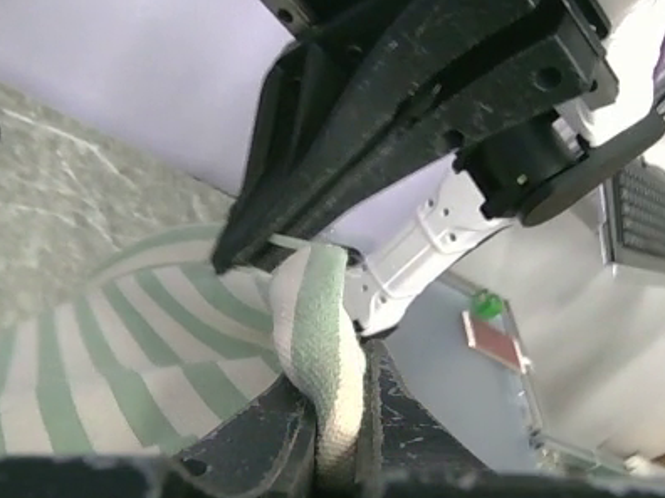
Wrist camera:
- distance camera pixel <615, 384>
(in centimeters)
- 161.0 cm
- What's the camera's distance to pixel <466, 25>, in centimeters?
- 16.9 cm
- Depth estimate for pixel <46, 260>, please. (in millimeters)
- 636 mm
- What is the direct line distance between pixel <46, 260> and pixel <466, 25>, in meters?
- 0.561 m
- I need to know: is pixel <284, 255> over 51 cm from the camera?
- no
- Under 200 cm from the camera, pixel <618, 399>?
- yes
